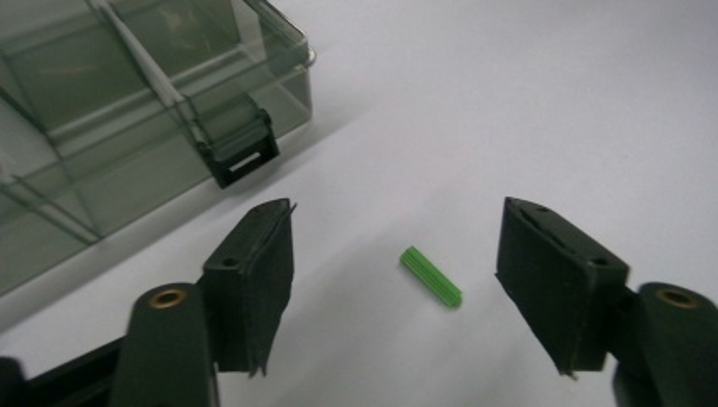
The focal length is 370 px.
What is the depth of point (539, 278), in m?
0.080
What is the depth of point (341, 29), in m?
0.198
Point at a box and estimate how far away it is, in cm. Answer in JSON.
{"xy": [127, 109], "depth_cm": 16.3}
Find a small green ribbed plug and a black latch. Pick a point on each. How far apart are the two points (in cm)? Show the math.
Small green ribbed plug: at (432, 277), depth ≈ 12.7 cm
Black latch: at (241, 156), depth ≈ 13.6 cm
Difference across the image ≈ 8.1 cm
Depth difference = 13.6 - 12.7 = 0.9 cm
Distance = √(difference across the image² + depth difference²) = √(8.1² + 0.9²) = 8.1 cm
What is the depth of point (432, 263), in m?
0.129
